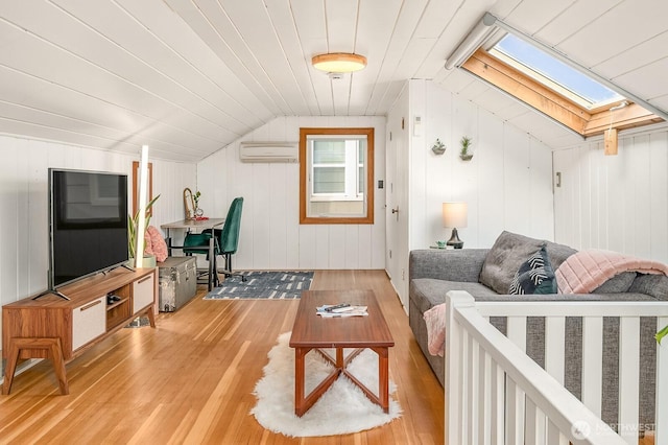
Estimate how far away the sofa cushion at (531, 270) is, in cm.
280.9
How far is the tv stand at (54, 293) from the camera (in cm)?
303.5
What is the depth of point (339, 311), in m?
2.988
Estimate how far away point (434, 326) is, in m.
2.506
